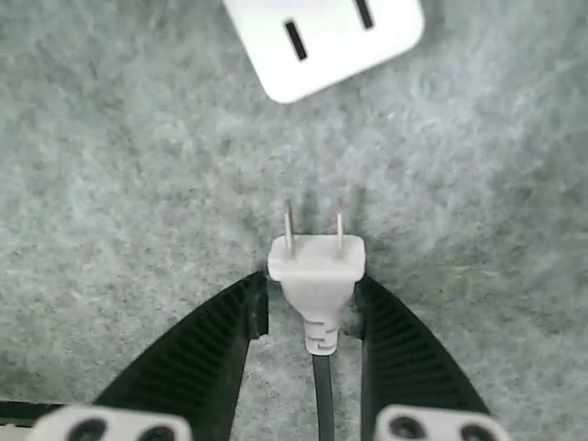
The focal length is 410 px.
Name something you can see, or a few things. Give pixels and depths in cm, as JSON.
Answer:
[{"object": "two-prong plug", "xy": [317, 262], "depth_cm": 10.4}, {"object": "outlet socket", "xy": [322, 31], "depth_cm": 6.9}]

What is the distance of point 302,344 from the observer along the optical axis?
13.2cm

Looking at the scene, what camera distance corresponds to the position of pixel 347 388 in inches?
5.49

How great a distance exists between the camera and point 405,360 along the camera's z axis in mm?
90

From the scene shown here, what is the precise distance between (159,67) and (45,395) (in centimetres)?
13.1

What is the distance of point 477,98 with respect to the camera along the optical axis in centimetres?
9.1

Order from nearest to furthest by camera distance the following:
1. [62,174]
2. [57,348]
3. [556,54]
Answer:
[556,54]
[62,174]
[57,348]

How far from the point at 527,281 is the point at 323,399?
72mm

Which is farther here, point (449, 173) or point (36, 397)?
point (36, 397)

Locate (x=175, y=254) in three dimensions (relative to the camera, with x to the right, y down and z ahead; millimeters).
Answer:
(-36, 9, 118)

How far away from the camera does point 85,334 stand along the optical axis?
13.6cm

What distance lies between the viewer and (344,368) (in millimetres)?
135

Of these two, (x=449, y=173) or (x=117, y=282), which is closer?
(x=449, y=173)

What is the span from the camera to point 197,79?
93 mm

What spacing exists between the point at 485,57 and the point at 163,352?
93 mm

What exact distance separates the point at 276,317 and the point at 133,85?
7.5 centimetres

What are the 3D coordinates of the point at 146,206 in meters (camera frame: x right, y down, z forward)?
(-0.042, -0.004, 0.110)

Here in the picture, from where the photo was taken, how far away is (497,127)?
0.094 meters
